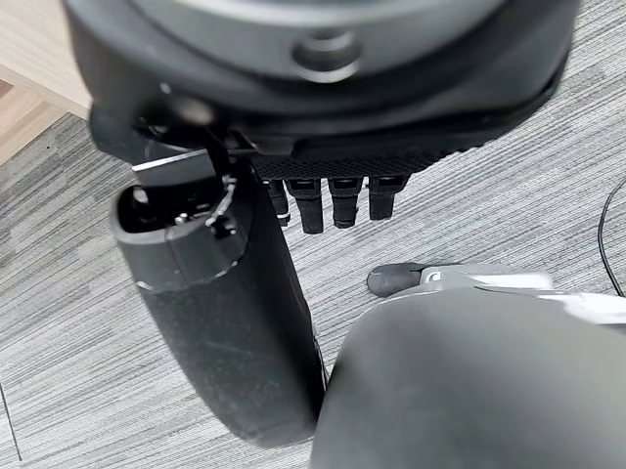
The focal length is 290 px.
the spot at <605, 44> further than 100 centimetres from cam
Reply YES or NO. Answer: NO
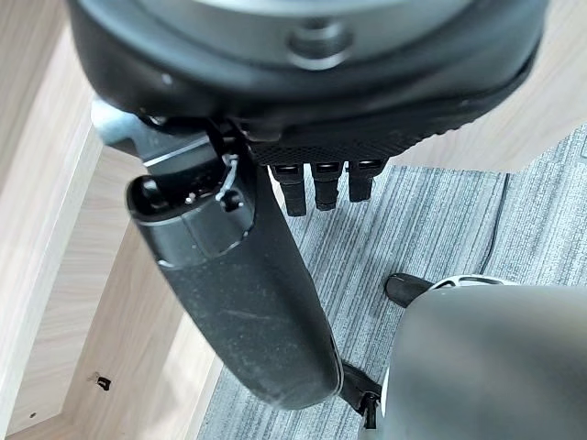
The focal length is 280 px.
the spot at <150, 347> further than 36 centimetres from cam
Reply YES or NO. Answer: YES
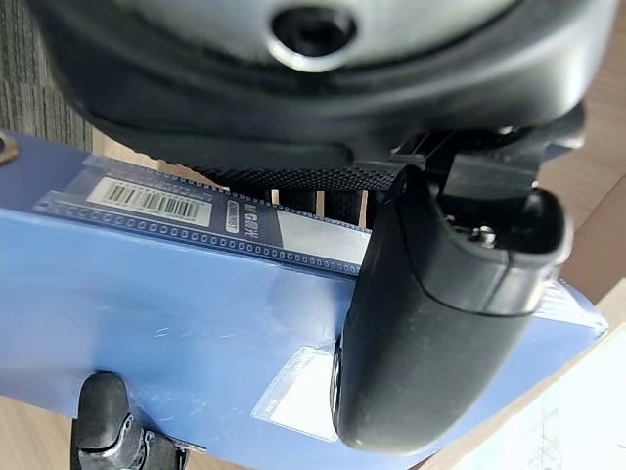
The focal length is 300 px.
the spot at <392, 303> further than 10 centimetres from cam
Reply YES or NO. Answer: NO
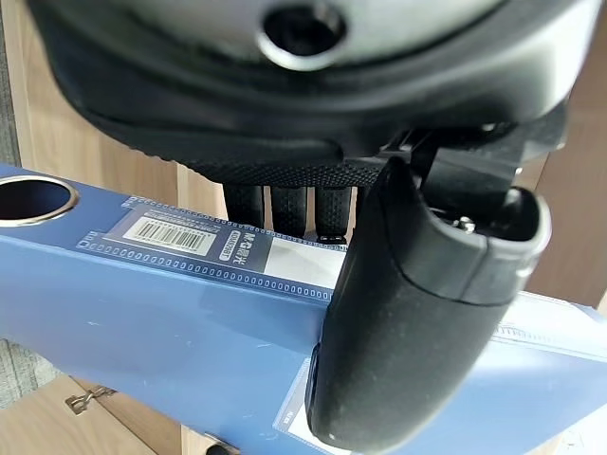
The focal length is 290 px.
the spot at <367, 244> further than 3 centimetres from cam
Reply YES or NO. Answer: YES
